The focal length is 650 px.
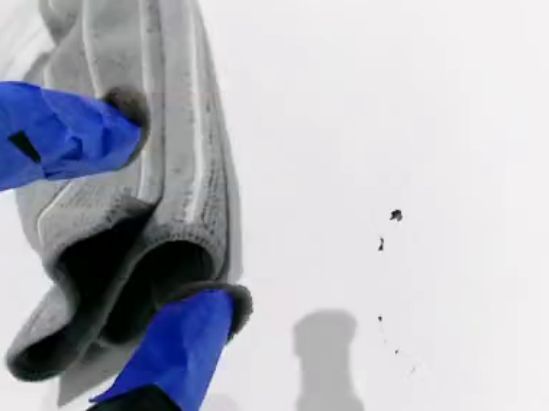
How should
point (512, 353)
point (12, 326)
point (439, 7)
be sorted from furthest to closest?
point (12, 326) → point (439, 7) → point (512, 353)

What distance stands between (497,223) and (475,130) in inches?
1.11

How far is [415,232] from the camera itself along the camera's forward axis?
0.172 m

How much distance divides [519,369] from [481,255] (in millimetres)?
29

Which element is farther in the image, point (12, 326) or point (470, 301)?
point (12, 326)

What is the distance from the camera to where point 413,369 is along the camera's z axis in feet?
0.508

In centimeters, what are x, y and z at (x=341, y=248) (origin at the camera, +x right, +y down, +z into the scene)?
(1.9, 1.2, 18.9)

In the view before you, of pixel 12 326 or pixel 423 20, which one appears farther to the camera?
pixel 12 326

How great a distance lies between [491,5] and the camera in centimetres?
18.1

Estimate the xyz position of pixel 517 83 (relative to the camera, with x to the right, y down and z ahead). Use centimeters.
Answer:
(6.1, -3.1, 16.6)

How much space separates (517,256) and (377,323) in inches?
1.57

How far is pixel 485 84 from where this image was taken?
17.4cm

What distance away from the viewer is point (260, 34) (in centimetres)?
26.8

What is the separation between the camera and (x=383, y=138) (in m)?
0.195

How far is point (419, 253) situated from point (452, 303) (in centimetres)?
1.8

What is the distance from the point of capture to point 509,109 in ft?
0.542

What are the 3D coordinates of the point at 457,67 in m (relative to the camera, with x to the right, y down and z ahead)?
(0.051, -0.038, 0.183)

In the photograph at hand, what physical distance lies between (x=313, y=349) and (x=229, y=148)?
0.100 metres

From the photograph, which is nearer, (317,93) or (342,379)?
(342,379)

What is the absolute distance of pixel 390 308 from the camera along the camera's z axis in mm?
167

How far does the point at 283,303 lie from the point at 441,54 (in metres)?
0.086

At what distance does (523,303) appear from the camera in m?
0.142

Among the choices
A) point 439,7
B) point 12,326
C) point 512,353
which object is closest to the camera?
point 512,353
